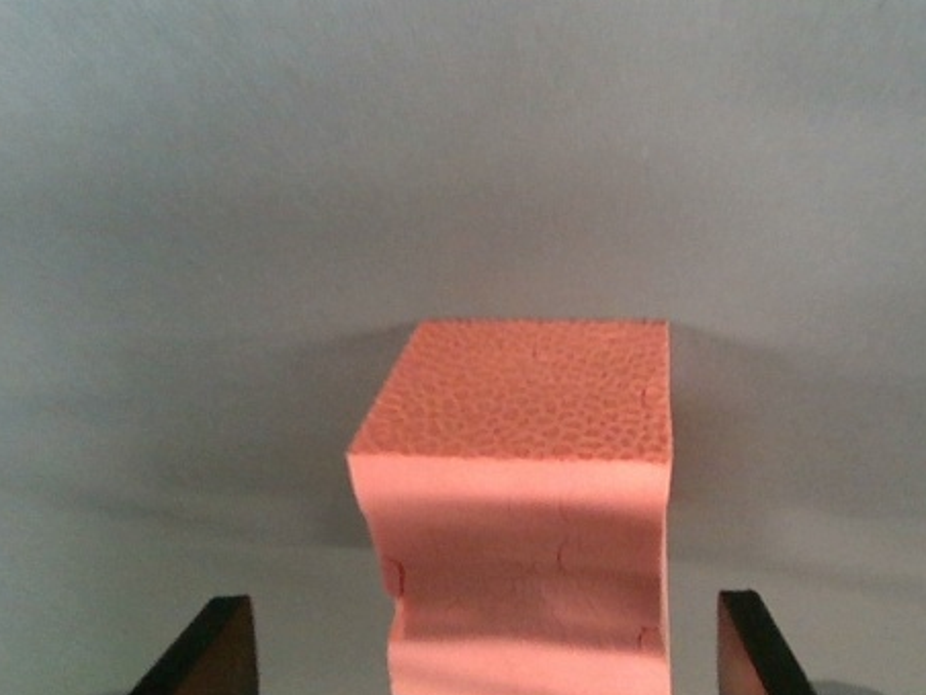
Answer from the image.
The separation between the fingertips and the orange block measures 4.2 cm.
